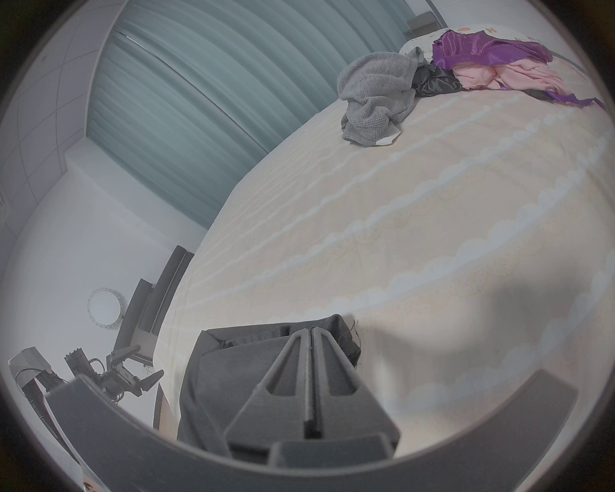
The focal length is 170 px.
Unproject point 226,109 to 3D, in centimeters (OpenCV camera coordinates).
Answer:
(-68.8, -116.7, 108.4)

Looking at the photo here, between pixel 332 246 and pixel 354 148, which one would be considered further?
pixel 354 148

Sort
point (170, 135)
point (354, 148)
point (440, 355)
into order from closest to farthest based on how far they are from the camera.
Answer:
point (440, 355) < point (354, 148) < point (170, 135)

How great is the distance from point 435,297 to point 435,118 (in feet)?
0.852

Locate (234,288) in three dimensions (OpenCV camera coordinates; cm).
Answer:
(-13.0, 7.6, 28.1)

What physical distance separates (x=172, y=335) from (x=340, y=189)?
684 millimetres

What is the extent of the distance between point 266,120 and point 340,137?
1.236 metres

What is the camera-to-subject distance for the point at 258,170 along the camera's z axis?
91.7 centimetres

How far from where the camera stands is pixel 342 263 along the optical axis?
158 mm

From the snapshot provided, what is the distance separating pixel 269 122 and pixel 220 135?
500 mm

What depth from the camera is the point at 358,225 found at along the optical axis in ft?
0.555

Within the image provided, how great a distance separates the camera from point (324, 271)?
0.553 ft

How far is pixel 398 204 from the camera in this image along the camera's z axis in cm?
14.8

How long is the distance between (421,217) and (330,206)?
0.120 m

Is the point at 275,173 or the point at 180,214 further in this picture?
the point at 180,214

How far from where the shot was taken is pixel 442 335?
0.248ft

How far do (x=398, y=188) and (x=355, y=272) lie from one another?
10.2 cm

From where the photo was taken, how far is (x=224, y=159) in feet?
4.837

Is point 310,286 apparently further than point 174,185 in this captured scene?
No

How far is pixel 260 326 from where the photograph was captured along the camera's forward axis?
0.182m

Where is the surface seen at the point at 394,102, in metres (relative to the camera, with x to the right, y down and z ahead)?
(0.149, -0.246, 0.207)

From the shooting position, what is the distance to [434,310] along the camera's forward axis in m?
0.086

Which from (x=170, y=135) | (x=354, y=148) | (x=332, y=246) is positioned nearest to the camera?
(x=332, y=246)
